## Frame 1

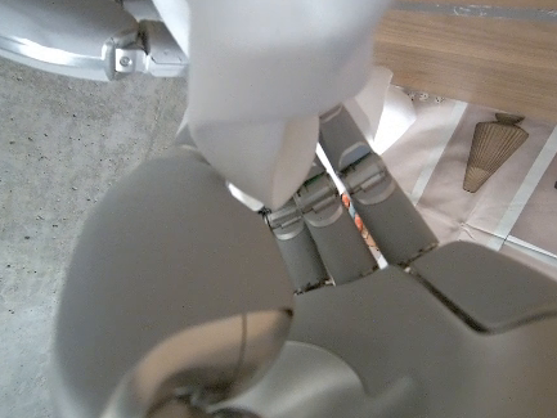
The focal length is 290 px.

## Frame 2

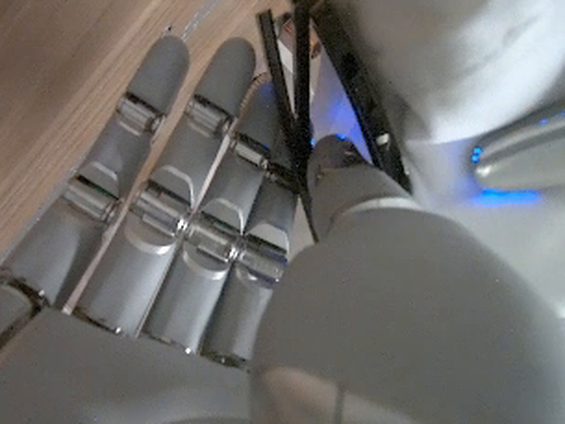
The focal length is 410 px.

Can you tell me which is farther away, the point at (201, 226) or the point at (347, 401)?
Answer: The point at (201, 226)
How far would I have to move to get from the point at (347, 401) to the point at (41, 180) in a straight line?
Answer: Approx. 35.1 centimeters
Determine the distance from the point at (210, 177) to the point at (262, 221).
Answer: Approx. 1.9 centimeters
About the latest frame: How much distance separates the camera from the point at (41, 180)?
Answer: Approx. 32.4 centimeters
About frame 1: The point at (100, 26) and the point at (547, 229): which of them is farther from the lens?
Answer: The point at (547, 229)
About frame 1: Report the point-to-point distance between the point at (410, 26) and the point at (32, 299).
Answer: Approx. 97.3 centimeters
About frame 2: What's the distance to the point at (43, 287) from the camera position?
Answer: Approx. 8.2 centimeters
